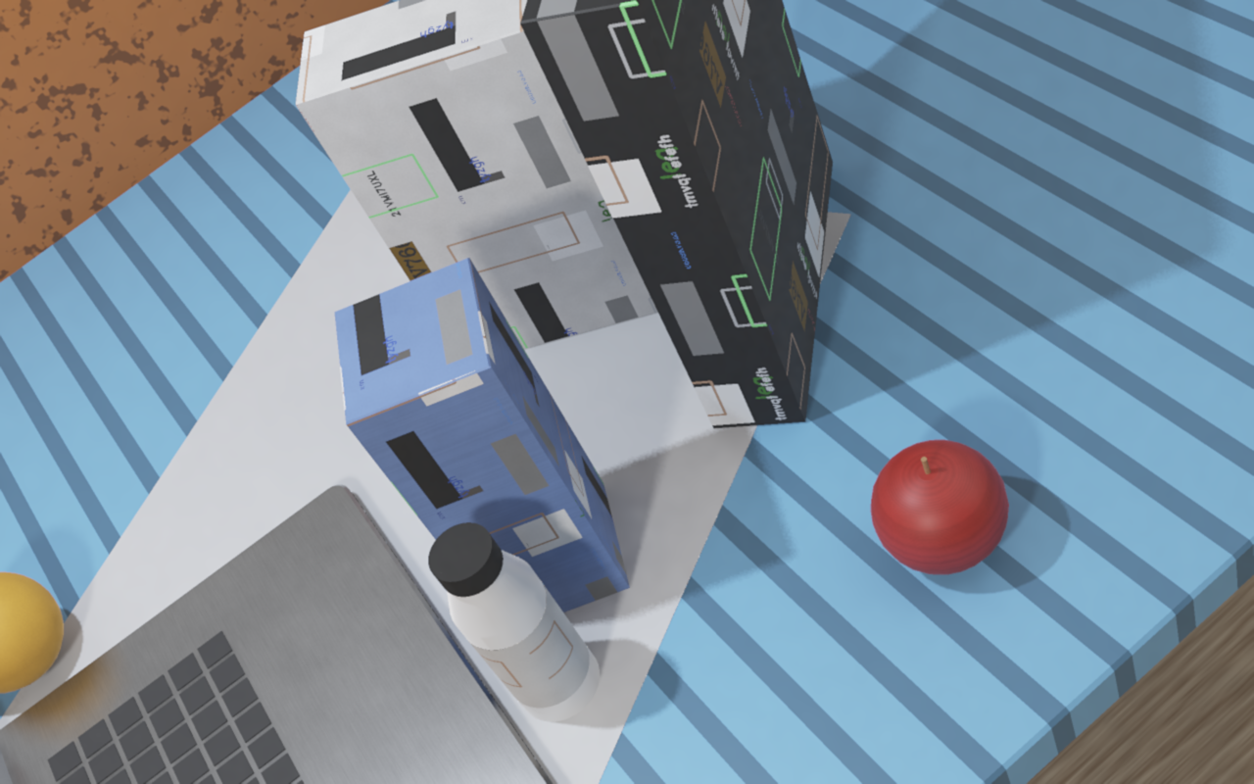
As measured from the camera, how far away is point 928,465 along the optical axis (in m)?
0.684

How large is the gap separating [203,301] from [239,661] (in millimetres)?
308

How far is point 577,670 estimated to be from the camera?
72.5cm

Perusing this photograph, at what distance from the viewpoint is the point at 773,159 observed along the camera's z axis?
0.779 metres

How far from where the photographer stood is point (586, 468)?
781 mm

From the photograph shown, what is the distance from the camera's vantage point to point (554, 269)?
853mm

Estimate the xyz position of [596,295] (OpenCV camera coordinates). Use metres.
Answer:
(-0.017, -0.055, 0.871)

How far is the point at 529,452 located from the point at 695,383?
13.5cm

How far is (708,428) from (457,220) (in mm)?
175

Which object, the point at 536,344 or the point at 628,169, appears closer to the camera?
the point at 628,169

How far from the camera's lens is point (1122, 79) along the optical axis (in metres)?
0.878

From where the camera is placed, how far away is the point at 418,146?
781mm

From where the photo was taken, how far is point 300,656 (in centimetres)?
80.1

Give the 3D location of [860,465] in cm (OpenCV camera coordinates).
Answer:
(11.8, 3.7, 77.4)

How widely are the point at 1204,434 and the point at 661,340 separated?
0.296 metres

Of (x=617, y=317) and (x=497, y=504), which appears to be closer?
(x=497, y=504)

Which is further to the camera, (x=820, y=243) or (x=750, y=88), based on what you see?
(x=820, y=243)
